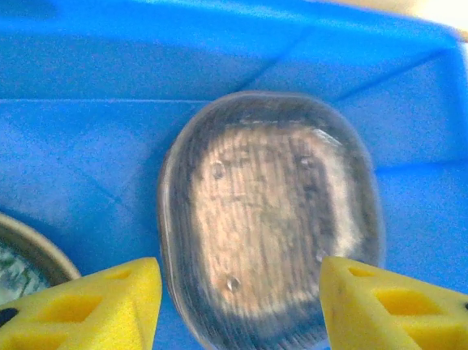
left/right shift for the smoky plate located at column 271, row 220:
right 2.0 centimeters
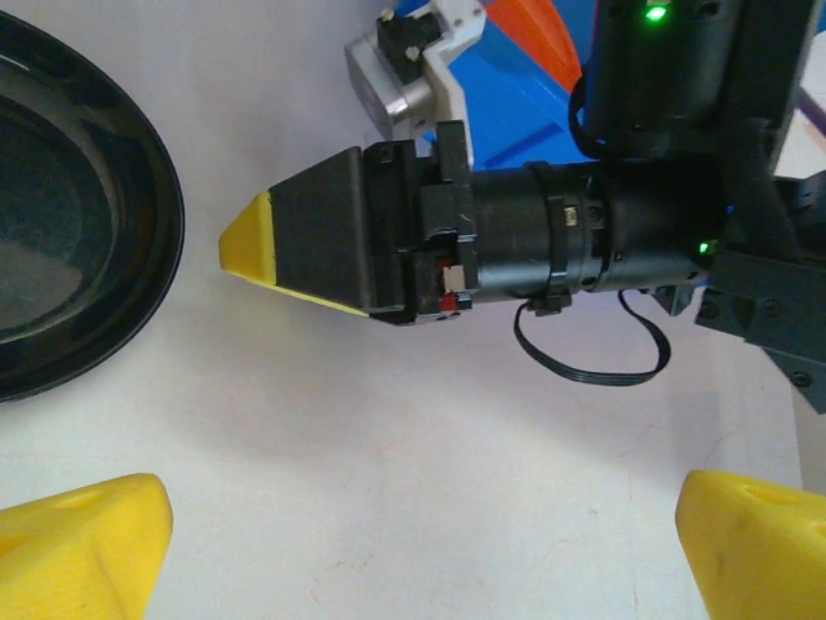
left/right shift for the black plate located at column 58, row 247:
left 13.6 centimeters
